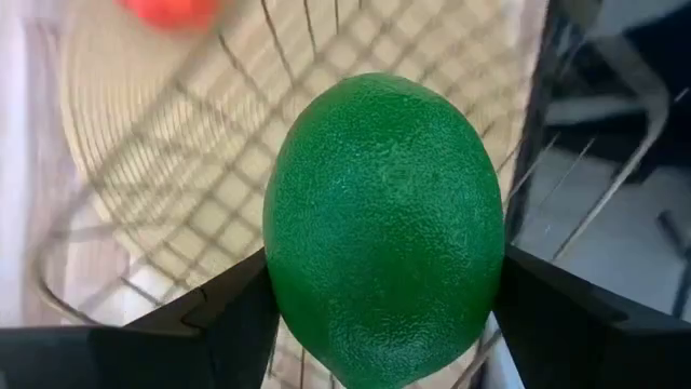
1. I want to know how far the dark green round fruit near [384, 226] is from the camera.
7.6 cm
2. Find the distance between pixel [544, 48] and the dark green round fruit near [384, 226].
32.6 cm
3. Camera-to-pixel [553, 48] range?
31.6 cm
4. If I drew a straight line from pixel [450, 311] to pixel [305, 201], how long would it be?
4.3 cm
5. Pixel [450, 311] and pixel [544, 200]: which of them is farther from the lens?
pixel [544, 200]
